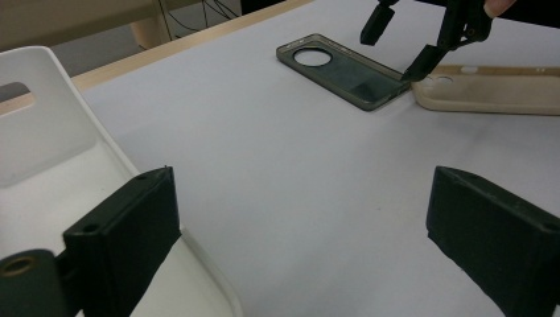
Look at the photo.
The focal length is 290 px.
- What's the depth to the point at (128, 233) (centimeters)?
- approximately 6.7 cm
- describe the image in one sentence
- Dark gripper jaws frame a table with a white bin on the left and two phone cases, one dark translucent and one tan, near another black gripper at the top right.
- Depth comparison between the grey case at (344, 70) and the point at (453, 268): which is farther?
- the grey case at (344, 70)
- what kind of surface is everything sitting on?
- A pale, plain tabletop with a light wood-coloured edge.
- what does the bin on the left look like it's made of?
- It looks like white plastic.
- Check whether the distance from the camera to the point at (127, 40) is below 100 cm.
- no
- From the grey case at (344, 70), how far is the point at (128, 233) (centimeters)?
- approximately 34.1 cm
